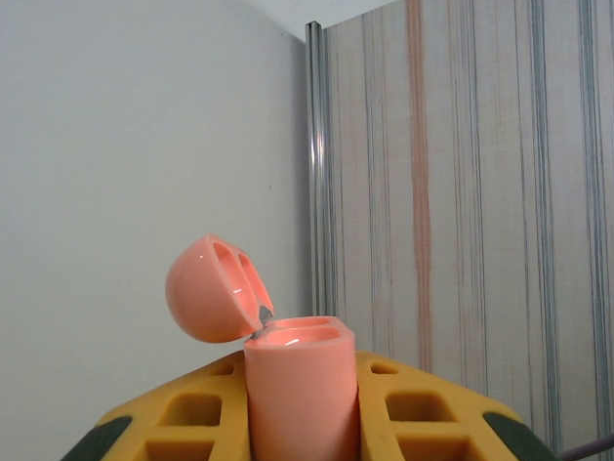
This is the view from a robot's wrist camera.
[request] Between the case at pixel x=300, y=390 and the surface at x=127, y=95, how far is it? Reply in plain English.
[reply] The distance is about 68.8 centimeters.
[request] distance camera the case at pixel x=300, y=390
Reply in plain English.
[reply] Depth: 6.7 centimeters.
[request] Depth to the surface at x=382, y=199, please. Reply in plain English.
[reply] 87.8 centimeters, roughly.
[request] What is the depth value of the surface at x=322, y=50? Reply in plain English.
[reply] The surface at x=322, y=50 sits about 97.2 centimeters away.
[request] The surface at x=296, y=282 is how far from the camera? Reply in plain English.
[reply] It's roughly 98.5 centimeters from the lens.
